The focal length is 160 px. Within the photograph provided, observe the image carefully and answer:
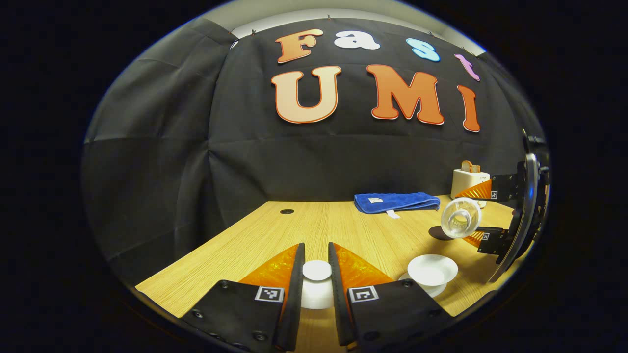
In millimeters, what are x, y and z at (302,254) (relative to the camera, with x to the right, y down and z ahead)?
(-10, 77, 126)

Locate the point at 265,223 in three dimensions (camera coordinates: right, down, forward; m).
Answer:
(-0.162, 0.167, 0.487)

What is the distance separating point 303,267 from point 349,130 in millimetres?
617

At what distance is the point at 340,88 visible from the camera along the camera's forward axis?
1.871 feet

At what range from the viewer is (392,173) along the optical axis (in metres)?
0.62

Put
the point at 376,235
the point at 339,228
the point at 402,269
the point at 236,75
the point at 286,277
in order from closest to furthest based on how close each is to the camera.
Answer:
1. the point at 286,277
2. the point at 402,269
3. the point at 376,235
4. the point at 339,228
5. the point at 236,75

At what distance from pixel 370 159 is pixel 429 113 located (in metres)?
0.38

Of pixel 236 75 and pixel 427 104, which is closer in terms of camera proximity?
pixel 427 104

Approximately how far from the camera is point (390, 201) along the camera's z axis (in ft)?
1.89

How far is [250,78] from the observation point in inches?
23.23

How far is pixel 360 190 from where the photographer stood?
2.214 ft

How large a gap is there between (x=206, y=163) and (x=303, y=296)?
2.341 feet

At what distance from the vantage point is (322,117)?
622 millimetres

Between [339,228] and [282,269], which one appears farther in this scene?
[339,228]

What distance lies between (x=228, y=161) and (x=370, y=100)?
70.0cm

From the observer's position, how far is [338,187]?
0.69 meters

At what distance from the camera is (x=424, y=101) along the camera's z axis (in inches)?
19.01

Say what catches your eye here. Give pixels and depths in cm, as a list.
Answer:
- round white teacup lid (316,270): 10.0 cm
- light wooden counter (295,235): 41.2 cm
